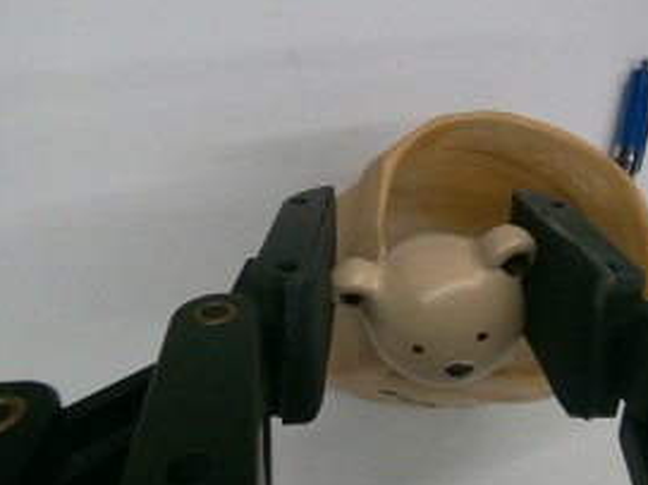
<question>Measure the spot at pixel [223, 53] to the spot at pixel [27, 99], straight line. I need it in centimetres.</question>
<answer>~6.6 cm.</answer>
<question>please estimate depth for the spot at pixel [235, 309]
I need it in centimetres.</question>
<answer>~7.6 cm.</answer>
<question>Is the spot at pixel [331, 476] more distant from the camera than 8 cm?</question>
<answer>Yep.</answer>
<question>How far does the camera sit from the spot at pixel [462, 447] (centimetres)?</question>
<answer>~17.8 cm.</answer>
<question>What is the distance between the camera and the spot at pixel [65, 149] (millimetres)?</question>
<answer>~180 mm.</answer>
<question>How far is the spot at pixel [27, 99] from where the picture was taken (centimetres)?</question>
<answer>~18.2 cm.</answer>
